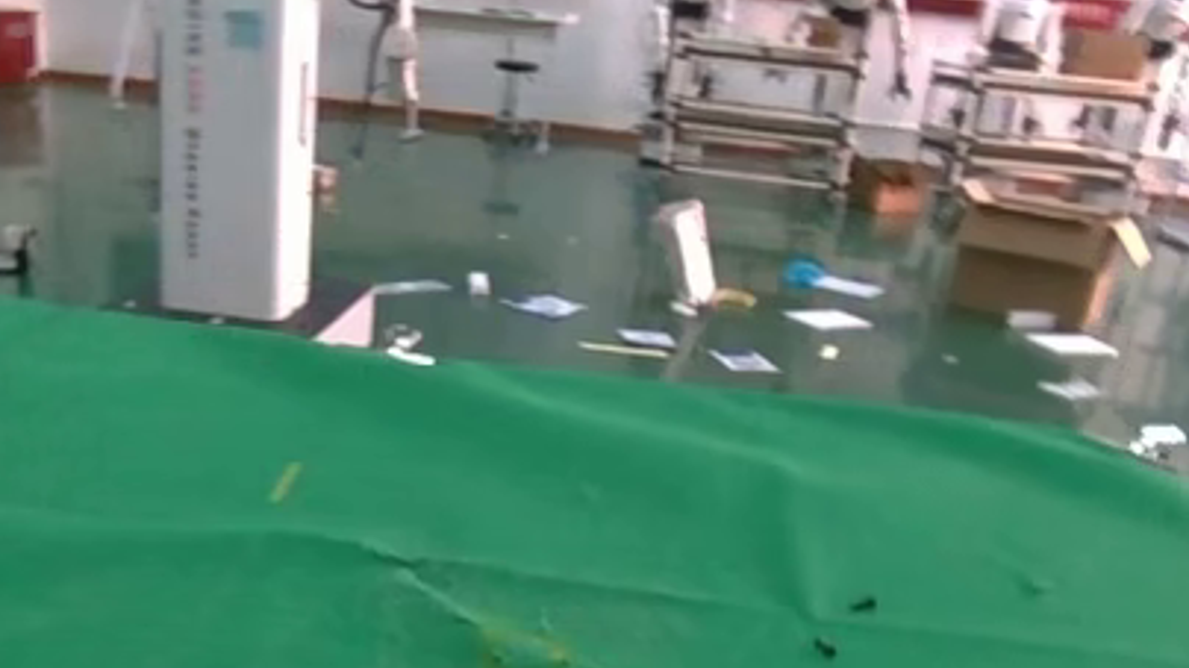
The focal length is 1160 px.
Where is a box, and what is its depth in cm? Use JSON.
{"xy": [1031, 254], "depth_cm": 432.1}
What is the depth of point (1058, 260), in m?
4.291
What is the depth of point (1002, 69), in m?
5.254
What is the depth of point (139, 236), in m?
4.242
